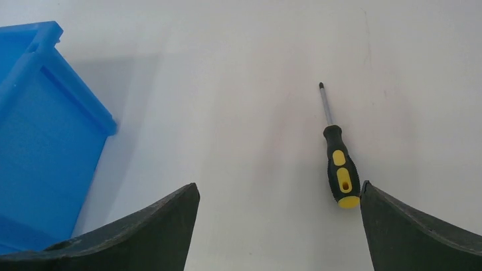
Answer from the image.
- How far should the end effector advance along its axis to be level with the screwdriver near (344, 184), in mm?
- 51 mm
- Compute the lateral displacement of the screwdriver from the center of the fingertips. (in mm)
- 54 mm right
